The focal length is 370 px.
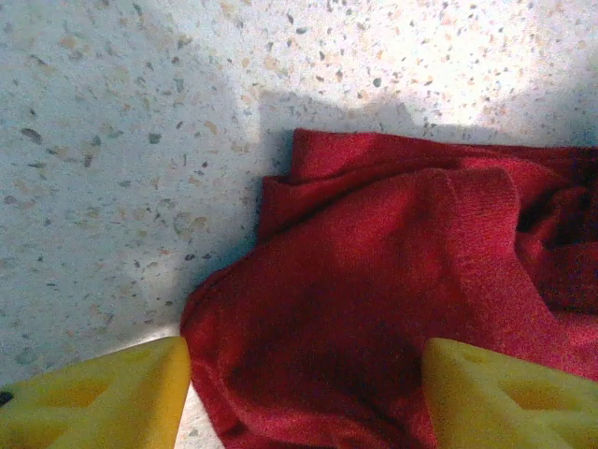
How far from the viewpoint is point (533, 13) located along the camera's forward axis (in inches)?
6.04

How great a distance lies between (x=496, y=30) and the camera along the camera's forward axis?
14.4 cm

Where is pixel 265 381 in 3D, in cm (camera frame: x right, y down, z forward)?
(-0.8, 3.9, 9.0)

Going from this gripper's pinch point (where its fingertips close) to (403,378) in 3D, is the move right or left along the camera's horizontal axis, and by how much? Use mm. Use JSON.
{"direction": "right", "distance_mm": 26}

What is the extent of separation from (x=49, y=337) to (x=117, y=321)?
0.015 meters

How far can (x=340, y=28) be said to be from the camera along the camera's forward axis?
11.1cm

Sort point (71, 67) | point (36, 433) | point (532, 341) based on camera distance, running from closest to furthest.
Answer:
point (36, 433) → point (71, 67) → point (532, 341)

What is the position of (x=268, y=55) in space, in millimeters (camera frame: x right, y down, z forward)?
(-9, -47, 102)

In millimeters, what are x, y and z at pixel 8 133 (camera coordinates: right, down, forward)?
(-63, -20, 78)

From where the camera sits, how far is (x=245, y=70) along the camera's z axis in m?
0.100

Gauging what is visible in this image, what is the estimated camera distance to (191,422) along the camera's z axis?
0.113m

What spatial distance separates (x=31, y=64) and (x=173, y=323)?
0.072m

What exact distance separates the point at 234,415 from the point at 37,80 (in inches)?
3.84

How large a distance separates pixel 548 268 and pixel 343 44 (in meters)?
0.111

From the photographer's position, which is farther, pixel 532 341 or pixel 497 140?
pixel 497 140

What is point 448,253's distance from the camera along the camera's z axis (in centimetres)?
10.2

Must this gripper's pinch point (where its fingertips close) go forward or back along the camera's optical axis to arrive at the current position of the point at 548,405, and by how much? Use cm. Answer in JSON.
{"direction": "back", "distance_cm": 2.6}

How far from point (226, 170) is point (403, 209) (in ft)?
0.169

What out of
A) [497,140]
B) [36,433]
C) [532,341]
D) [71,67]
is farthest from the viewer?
[497,140]

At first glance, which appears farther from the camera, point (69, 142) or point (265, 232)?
point (265, 232)

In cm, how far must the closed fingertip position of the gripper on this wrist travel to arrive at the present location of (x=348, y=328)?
1.4

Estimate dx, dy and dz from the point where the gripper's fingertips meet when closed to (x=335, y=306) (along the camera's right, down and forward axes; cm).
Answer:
(0.9, -1.2, 0.5)

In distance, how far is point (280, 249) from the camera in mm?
99

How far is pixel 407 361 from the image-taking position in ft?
0.312

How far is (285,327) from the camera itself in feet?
0.313

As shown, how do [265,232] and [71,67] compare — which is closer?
[71,67]

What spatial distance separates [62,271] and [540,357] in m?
0.129
